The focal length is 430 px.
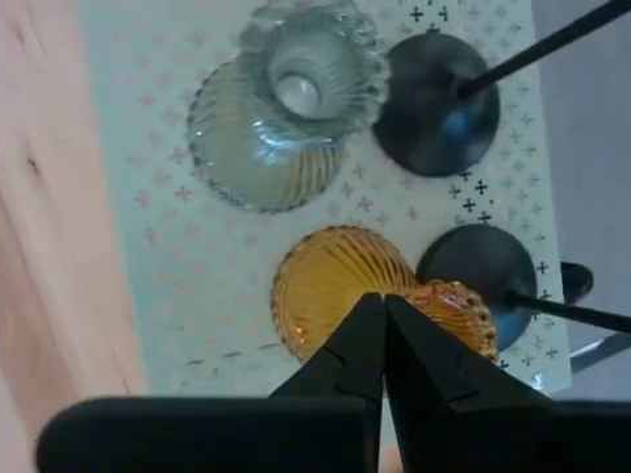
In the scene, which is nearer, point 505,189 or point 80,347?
point 505,189

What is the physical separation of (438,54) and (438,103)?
23 mm

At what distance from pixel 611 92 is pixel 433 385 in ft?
5.71

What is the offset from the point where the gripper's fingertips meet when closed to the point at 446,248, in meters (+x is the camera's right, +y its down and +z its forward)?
(0.044, -0.013, 0.087)

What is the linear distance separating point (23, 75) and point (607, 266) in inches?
65.04

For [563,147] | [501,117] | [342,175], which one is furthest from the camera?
[563,147]

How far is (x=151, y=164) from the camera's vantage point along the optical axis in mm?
173

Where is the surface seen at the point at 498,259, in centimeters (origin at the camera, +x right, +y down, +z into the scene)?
(8.8, 1.1, 20.0)

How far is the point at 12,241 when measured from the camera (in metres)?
0.29

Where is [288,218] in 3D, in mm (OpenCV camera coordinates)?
(-11, -8, 184)

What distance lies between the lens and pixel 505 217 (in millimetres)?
211

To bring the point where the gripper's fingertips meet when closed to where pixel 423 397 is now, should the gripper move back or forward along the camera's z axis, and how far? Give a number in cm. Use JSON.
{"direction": "back", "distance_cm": 4.1}

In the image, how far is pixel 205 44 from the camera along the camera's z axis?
0.594 ft

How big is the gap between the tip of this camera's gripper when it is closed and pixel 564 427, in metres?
0.08

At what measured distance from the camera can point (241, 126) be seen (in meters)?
0.17

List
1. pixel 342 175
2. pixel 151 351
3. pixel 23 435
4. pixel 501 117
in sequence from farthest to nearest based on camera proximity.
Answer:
pixel 23 435
pixel 501 117
pixel 342 175
pixel 151 351

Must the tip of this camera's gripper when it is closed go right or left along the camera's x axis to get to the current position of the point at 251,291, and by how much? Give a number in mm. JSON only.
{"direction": "left", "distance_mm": 43}

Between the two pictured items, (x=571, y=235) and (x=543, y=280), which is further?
(x=571, y=235)

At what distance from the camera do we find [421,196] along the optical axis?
0.653 feet

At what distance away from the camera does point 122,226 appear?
0.17m

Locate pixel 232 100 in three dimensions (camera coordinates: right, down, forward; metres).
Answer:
(-0.033, -0.054, 0.173)

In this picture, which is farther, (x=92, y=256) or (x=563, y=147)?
(x=563, y=147)

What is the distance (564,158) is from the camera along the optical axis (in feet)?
4.45

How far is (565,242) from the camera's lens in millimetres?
1364

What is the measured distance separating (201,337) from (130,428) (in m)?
0.14

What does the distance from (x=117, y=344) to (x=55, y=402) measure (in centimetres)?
5.4

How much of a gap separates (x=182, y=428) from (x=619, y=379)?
1797 millimetres
